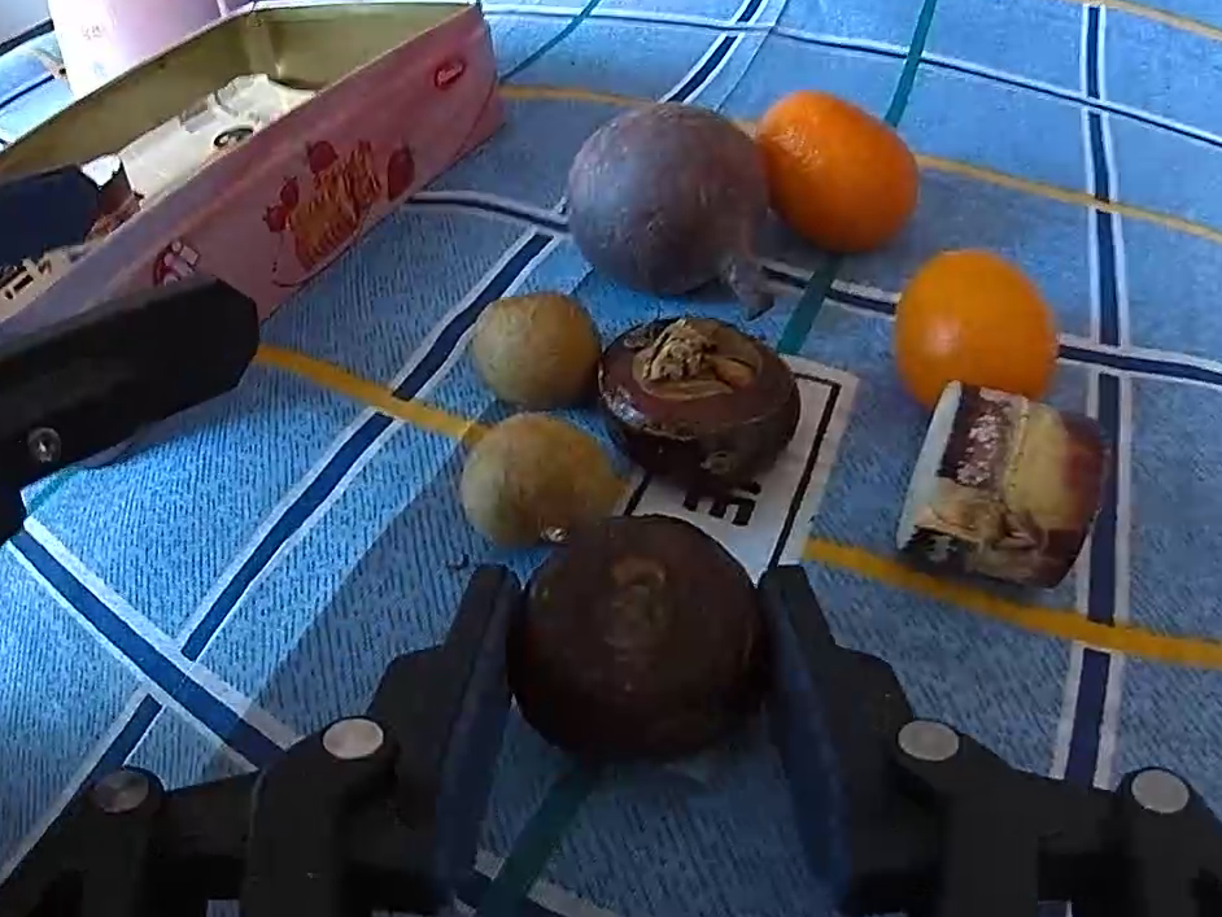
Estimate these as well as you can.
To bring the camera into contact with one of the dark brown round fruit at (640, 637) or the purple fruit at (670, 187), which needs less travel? the dark brown round fruit
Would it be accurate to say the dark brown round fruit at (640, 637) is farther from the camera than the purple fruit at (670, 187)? no
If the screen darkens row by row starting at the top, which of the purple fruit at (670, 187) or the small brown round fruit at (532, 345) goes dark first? the purple fruit
